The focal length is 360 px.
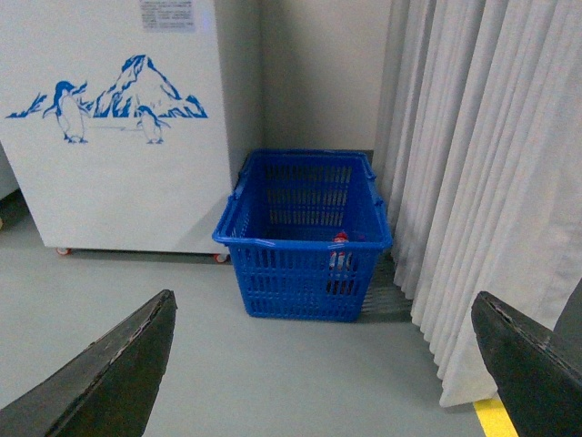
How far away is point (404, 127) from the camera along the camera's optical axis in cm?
77.4

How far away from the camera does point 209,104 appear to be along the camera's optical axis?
706mm

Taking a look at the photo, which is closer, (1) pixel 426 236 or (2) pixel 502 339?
(2) pixel 502 339

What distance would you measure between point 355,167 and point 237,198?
0.36 metres

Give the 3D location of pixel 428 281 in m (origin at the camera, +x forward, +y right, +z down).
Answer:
(0.694, 0.264, 0.113)

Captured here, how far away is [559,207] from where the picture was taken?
0.39 m

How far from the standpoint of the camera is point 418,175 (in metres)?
0.72

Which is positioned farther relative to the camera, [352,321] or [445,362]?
[352,321]

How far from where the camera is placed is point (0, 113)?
73.3 cm

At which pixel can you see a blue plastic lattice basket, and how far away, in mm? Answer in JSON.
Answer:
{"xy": [291, 283], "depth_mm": 749}

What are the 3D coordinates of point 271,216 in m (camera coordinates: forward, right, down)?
(1.071, -0.059, -0.020)

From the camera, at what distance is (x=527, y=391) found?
8.1 cm

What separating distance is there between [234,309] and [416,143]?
53.4 centimetres

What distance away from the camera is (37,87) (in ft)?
2.28

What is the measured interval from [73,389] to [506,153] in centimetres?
48.8

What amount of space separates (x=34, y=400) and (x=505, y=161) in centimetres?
49.4

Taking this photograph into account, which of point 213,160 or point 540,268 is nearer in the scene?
point 540,268

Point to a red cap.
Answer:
(341, 235)

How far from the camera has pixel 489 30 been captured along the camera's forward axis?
446mm
